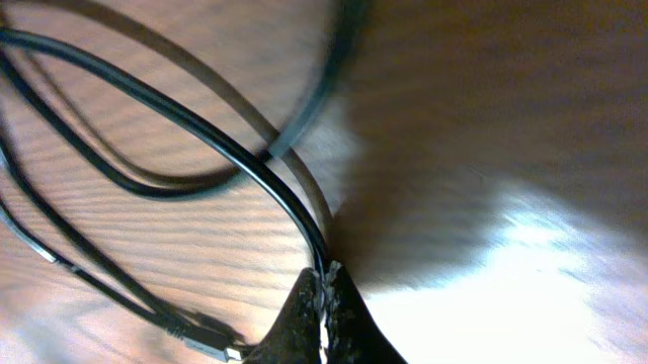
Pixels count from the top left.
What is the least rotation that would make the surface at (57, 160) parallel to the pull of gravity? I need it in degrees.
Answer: About 90°
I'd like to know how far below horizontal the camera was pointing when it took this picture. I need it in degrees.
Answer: About 51°
